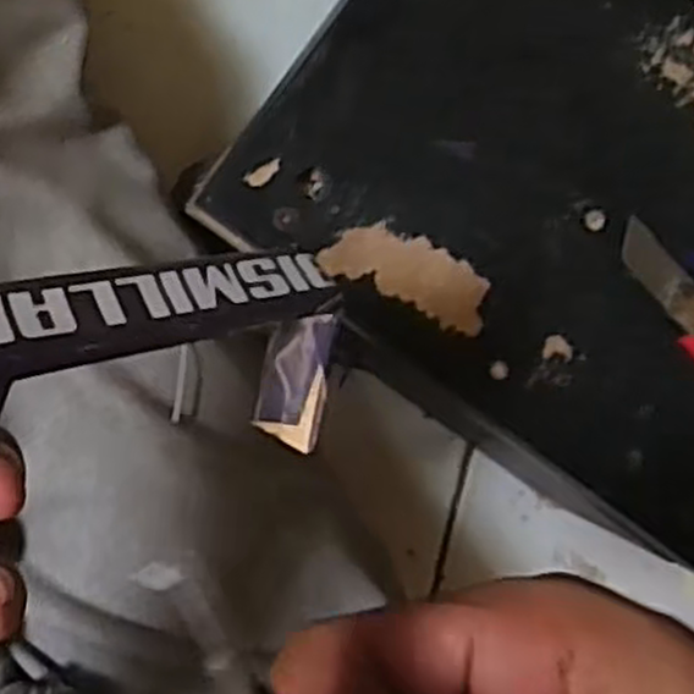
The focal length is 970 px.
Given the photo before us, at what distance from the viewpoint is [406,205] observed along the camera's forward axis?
1.317 feet

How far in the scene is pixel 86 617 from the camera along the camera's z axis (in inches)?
15.48

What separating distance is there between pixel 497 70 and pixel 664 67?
75 mm

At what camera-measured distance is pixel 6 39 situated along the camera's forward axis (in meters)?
0.353

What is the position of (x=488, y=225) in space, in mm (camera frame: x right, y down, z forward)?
(56, -52, 414)

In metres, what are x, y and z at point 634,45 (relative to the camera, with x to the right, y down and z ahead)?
(0.119, -0.128, 0.421)

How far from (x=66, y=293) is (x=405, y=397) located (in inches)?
14.88

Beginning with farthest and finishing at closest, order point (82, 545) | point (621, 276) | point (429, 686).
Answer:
point (621, 276)
point (82, 545)
point (429, 686)

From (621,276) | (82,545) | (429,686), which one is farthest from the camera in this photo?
(621,276)

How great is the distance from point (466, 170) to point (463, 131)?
0.016m

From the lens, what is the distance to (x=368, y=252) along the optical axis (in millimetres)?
398

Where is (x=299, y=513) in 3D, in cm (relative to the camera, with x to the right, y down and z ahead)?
(-2.1, 6.5, 40.8)

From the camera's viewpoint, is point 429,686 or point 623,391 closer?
point 429,686

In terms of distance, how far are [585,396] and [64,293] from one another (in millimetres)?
294

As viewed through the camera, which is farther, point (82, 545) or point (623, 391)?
point (623, 391)

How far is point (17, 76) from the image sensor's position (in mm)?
353

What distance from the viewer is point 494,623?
217 mm

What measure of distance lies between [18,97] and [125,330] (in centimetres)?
20.2

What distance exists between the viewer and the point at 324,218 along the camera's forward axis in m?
0.391

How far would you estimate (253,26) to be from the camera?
489mm

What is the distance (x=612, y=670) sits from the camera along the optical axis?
0.212m

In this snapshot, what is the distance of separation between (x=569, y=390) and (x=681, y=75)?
142 millimetres

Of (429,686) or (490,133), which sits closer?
(429,686)
